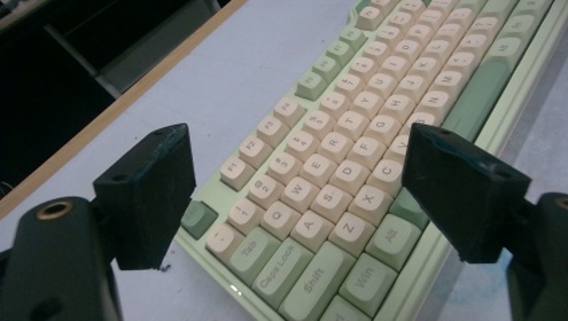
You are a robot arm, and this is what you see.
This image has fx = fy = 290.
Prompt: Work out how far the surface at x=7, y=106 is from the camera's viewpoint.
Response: 50.8 in.

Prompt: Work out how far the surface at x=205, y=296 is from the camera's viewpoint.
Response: 7.2 in.

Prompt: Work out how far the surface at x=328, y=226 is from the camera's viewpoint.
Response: 5.9 in.

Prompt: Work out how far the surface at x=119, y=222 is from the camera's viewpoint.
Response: 2.8 in.

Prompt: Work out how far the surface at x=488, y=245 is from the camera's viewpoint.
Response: 2.9 in.

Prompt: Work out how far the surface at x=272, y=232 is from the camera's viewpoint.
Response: 6.3 in.

